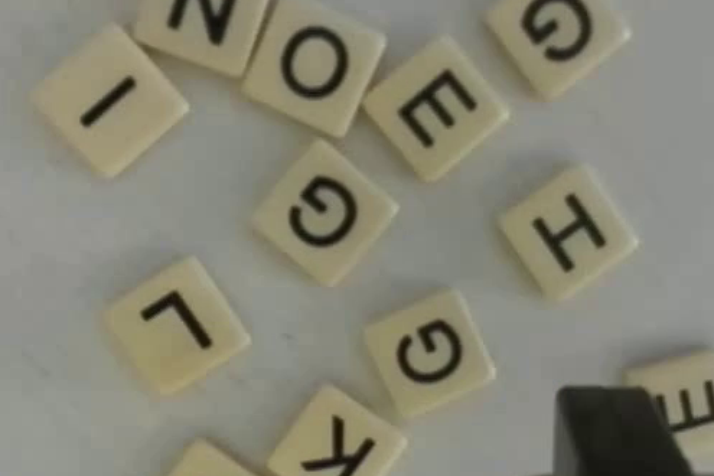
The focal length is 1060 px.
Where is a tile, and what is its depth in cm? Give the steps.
Pixel: (328, 211)
Edge pixels: (288, 257), (361, 170)
Apparent span = √((361 − 288)² + (257 − 170)²) = 114 px
True span ≈ 1.9 cm
Distance from the camera = focal length × true span ÷ apparent span = 1060 × 1.9 ÷ 114 = 17.7 cm
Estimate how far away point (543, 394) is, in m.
0.194
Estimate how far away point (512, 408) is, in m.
0.194
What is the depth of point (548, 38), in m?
0.177
